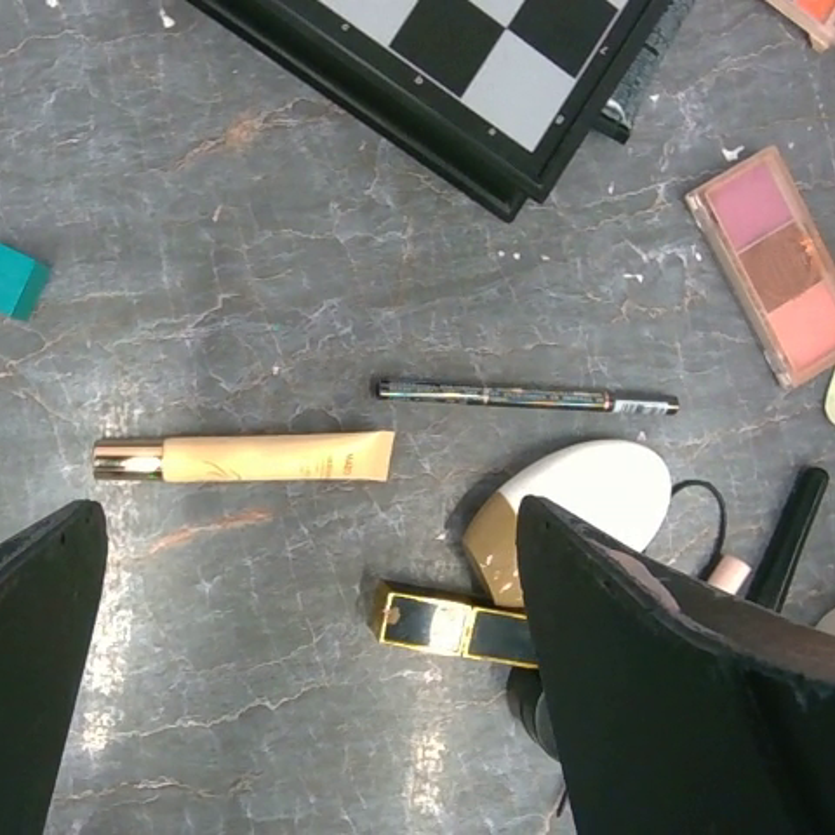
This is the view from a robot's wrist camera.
Find the distance between the multicolour palette @ (754, 221) and the camera. Answer in millimeters.

348 mm

How long do you think the multicolour palette @ (754, 221) is? Answer in millimeters.

104 mm

